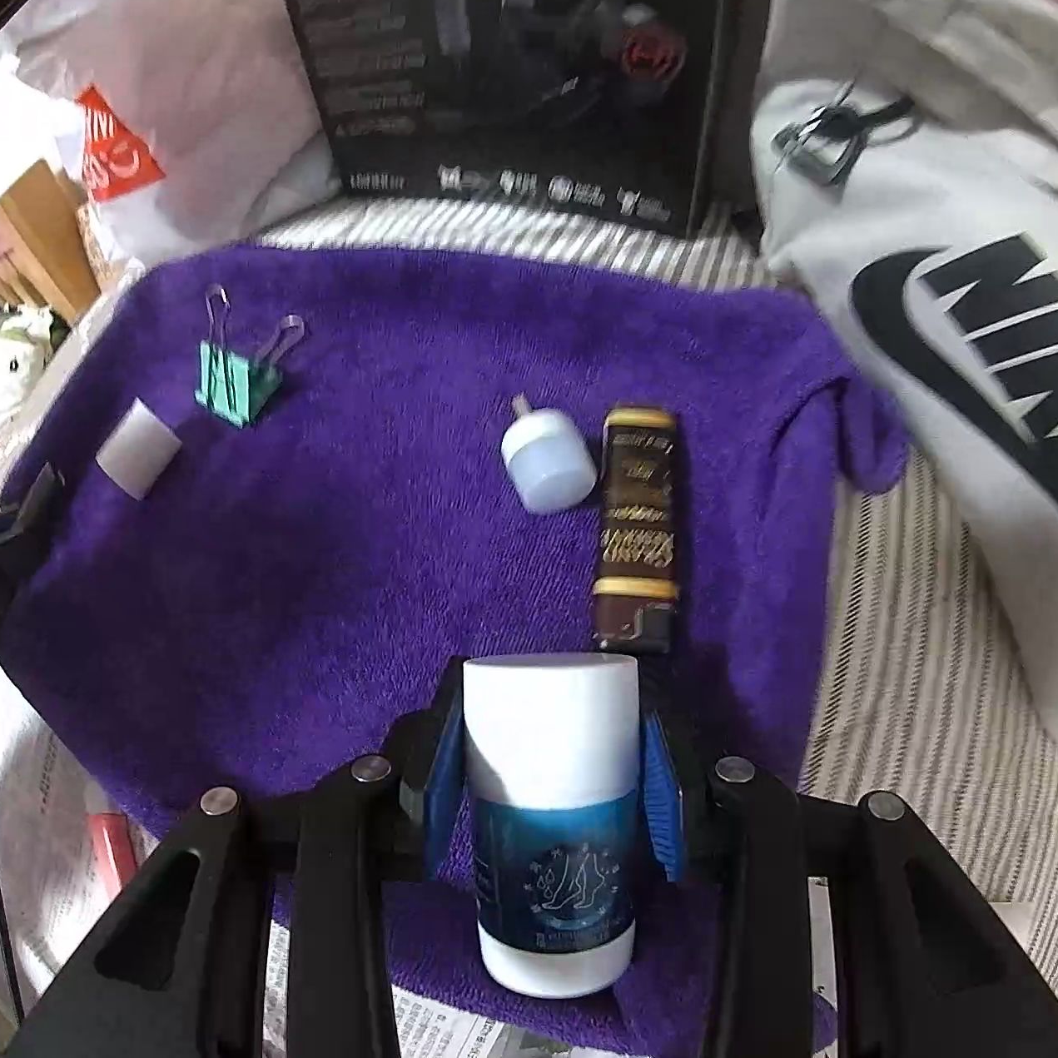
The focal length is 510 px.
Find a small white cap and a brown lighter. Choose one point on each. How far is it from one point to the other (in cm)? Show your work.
Small white cap: at (548, 462), depth ~ 13.9 cm
Brown lighter: at (636, 590), depth ~ 13.5 cm
Offset across the image ~ 4.2 cm
Depth offset = 13.9 - 13.5 = 0.4 cm
Distance = sqrt(offset across the image**2 + depth offset**2) = sqrt(4.2**2 + 0.4**2) = 4.2 cm
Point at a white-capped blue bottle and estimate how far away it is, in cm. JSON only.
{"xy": [553, 725], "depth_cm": 8.9}
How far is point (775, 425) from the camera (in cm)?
13.7
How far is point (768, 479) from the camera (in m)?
0.137
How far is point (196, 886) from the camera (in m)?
0.047
